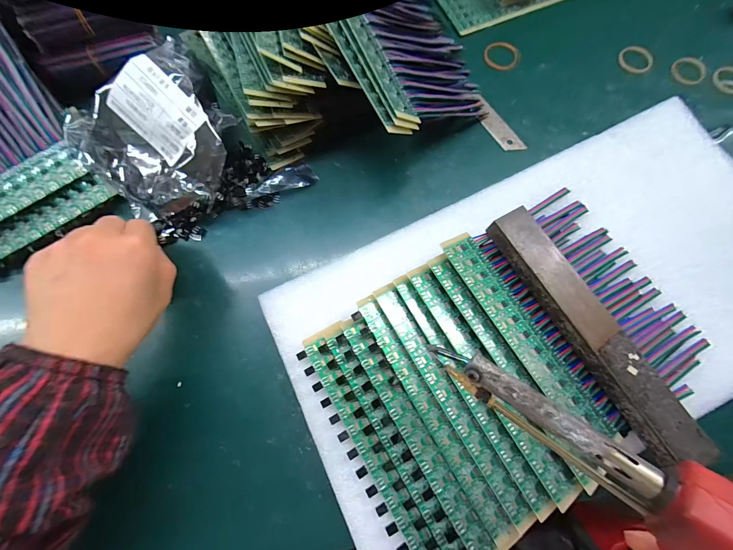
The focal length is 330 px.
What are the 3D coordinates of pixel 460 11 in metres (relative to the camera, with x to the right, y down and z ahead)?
(0.098, -0.272, 0.337)

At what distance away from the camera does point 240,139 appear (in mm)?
304

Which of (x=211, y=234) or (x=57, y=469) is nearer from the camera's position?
(x=57, y=469)

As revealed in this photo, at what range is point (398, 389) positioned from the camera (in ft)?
0.722

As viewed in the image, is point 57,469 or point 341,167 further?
point 341,167

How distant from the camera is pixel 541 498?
0.192 m

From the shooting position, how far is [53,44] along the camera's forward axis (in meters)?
0.285

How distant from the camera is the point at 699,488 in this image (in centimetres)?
12.1

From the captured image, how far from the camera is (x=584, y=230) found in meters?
0.257

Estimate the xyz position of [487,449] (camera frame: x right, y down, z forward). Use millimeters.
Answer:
(75, 108, 202)

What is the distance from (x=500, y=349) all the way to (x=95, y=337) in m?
0.246

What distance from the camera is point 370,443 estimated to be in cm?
21.6

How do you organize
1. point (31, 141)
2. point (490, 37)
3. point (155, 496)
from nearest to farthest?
point (155, 496) → point (31, 141) → point (490, 37)

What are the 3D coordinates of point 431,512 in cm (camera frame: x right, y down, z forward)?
(4.0, 14.5, 20.0)

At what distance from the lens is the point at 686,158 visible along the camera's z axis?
0.866ft

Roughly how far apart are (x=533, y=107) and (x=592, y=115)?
54 millimetres

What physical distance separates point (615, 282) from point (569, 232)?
49 millimetres

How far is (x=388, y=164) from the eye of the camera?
29.4 cm

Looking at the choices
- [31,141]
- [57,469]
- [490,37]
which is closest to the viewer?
[57,469]

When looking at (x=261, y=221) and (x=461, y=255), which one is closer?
(x=461, y=255)

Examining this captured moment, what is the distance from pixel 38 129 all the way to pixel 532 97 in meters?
0.439

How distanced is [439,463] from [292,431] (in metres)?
0.103

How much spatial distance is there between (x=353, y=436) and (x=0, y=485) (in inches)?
6.72
